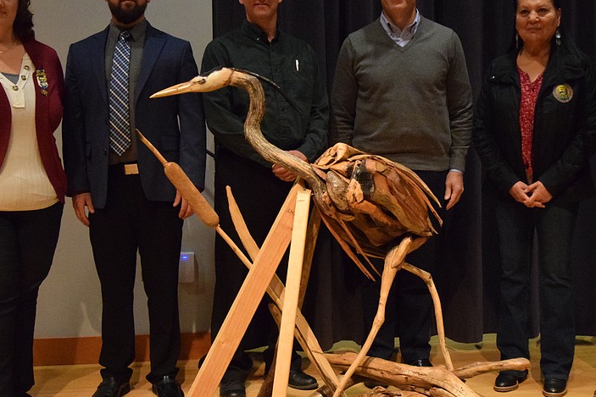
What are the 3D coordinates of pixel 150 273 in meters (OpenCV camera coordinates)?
(-0.61, 0.31, 3.15)

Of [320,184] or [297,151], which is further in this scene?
[297,151]

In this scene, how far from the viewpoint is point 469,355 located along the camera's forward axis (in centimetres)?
370

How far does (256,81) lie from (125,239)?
3.73 feet

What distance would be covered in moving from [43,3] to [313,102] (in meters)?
1.41

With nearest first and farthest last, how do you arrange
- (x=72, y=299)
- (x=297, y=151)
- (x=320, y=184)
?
(x=320, y=184) < (x=297, y=151) < (x=72, y=299)

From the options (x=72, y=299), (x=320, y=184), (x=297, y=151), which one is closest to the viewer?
(x=320, y=184)

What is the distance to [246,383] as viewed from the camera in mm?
3295

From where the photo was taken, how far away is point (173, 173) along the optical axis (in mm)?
2184

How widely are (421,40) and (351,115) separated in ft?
1.43

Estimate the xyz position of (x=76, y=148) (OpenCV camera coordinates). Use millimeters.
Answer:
(-880, -199, 3072)

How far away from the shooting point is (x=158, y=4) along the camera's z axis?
3667 millimetres

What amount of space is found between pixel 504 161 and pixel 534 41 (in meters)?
0.51

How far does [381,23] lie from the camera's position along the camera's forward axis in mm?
3199

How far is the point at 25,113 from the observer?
2.80m

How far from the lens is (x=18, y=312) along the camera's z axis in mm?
2998

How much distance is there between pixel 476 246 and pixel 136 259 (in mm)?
1622

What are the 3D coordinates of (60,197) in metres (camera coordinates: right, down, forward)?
(-0.90, 0.00, 2.94)

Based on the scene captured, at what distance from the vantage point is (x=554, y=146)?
10.0 feet

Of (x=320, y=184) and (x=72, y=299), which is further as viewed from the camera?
(x=72, y=299)

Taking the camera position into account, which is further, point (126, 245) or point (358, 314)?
point (358, 314)

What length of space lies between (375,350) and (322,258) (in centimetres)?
55

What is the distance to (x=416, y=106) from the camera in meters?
3.11
